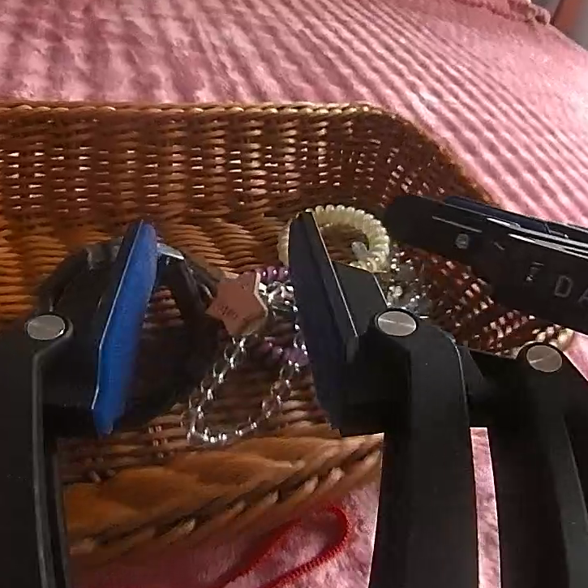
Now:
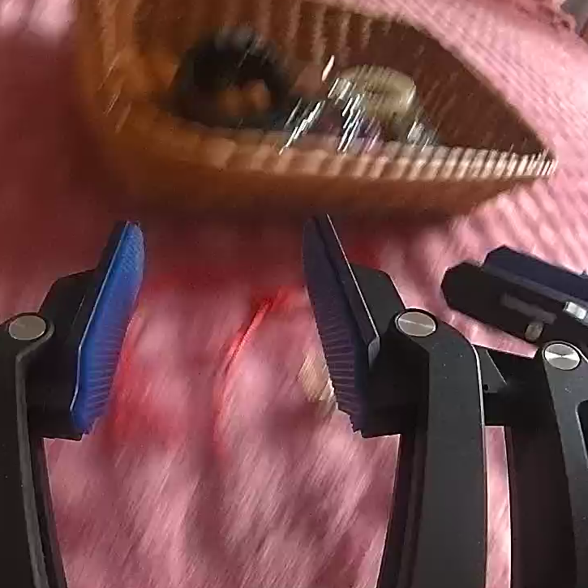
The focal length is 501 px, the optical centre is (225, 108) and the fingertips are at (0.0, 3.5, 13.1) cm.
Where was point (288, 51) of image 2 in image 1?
[214, 201]
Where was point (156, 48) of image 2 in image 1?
[30, 227]
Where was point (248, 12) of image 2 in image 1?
[154, 149]
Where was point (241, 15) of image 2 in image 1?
[144, 154]
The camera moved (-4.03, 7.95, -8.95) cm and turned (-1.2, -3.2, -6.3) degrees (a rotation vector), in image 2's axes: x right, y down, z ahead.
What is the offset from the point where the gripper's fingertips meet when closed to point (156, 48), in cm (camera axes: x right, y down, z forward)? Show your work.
Same point in image 1: (30, 227)
Lens distortion: large, but it has little effect on this depth
Without the rotation = (30, 227) rotated by (1.2, 3.2, 6.3) degrees = (51, 194)
Shift in y = 194 − 48 = 146 px
Pixels from centre = 194 − 108 = 86 px
Depth = (focal length × move down − pixels from centre × move ahead) ÷ shift = (501 × 7.95 − 86 × (-8.95)) ÷ 146 = (3982.95 − (-769.7)) ÷ 146 = 4752.65 ÷ 146 = 32.6 cm
Right of the camera = (x − centre x) × depth ÷ focal length = (156 − 225) × 32.6 ÷ 501 = -4.5 cm
Down from the camera = (y − centre y) × depth ÷ focal length = (48 − 108) × 32.6 ÷ 501 = -3.9 cm
Offset = (right, down, depth) − fingertips = (-4.5, -3.9, 32.6) − (0.0, 3.5, 13.1) = (-4.5, -7.4, 19.5) cm
If I closed now, would that point be between the fingertips? no
